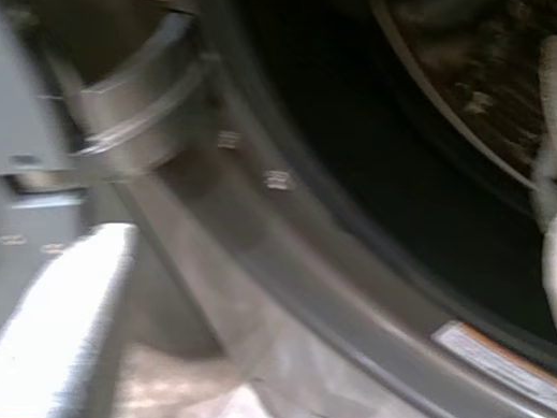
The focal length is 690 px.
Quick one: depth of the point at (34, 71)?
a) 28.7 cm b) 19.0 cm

a

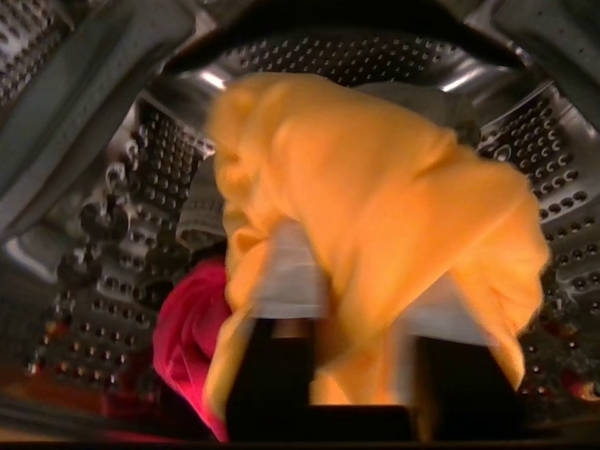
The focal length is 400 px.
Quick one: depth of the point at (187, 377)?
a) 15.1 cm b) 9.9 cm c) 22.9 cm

c

